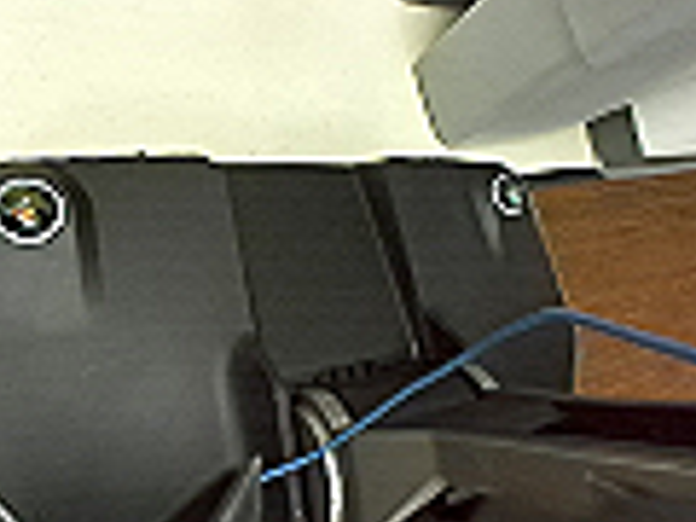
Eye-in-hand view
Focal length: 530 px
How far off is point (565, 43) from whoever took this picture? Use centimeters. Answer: 69.8 centimetres
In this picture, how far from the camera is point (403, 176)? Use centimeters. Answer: 62.7 centimetres
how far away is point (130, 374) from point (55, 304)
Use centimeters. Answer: 8.3 centimetres
